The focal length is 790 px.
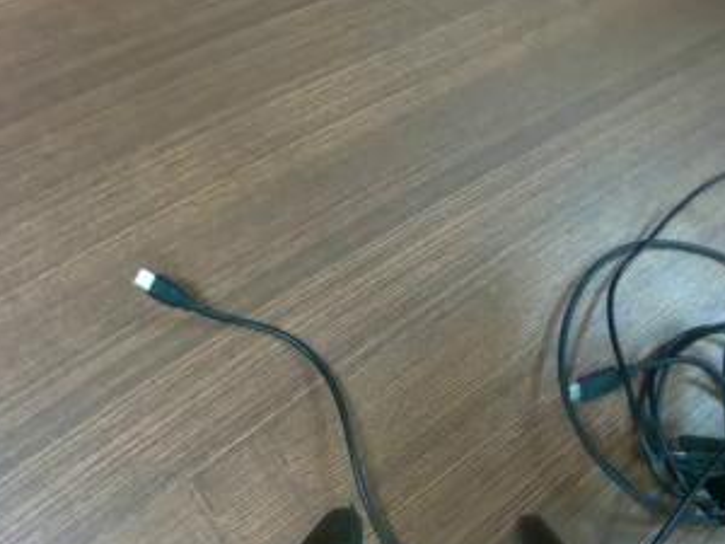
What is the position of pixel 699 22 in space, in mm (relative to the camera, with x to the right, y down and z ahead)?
(228, -169, 507)

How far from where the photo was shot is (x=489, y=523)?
0.360 meters

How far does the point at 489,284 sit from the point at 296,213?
0.345ft

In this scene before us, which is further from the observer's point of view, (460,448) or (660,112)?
(660,112)

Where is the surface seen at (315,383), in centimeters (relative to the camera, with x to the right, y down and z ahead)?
(-2.1, 5.1, 36.8)

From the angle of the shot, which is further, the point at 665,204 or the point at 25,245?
the point at 665,204

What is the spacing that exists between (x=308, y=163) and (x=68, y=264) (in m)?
0.123

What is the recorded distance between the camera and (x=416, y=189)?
41.5 cm

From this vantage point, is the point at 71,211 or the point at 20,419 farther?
the point at 71,211

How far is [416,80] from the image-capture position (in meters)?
0.441

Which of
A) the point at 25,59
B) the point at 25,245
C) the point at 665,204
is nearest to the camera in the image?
the point at 25,245

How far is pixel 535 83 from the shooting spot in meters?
0.458

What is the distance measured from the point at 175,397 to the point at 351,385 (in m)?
0.079

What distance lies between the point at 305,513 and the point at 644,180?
27.0cm

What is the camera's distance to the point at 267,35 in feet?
1.413

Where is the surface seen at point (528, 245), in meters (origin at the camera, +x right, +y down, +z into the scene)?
(0.090, -0.014, 0.417)

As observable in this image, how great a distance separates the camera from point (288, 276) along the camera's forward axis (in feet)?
1.259

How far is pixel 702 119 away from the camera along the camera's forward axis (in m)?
0.476

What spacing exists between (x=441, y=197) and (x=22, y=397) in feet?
0.717

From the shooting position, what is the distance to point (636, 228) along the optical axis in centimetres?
43.6

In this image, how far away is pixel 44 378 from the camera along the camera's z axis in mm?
346

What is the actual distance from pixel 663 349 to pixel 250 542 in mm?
234

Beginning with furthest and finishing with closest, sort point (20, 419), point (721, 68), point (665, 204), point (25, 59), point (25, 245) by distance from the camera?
point (721, 68), point (665, 204), point (25, 59), point (25, 245), point (20, 419)
